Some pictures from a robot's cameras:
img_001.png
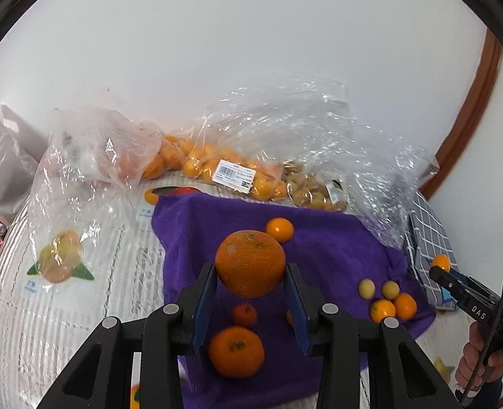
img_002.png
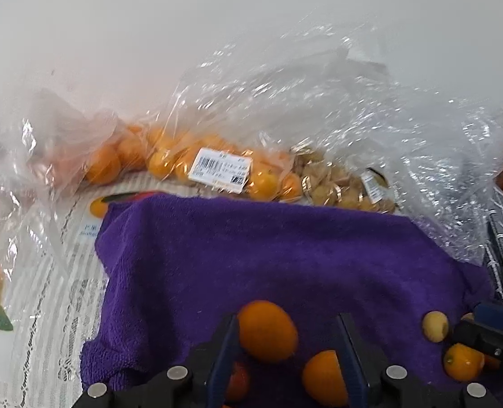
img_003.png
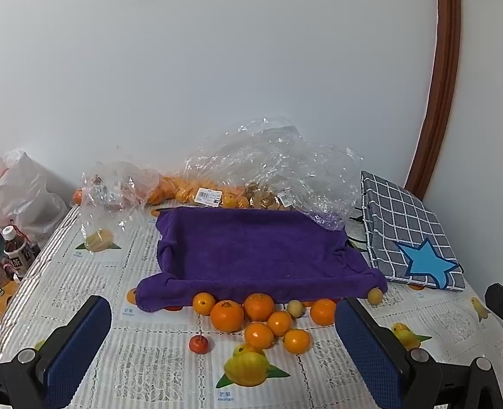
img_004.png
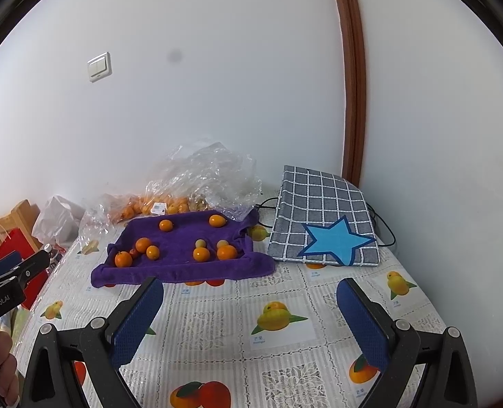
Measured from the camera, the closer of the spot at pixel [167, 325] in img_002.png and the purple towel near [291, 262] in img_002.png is the spot at pixel [167, 325] in img_002.png.
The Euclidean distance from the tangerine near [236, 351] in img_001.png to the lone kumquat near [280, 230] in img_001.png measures 6.0 inches.
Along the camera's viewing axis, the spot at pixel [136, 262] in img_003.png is 15.9 inches out.
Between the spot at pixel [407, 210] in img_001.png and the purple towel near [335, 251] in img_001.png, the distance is 6.9 inches.
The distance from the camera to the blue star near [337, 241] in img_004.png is 16.5 inches.
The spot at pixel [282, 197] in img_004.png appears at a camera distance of 21.0 inches.
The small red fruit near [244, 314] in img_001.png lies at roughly 6.3 inches from the camera.
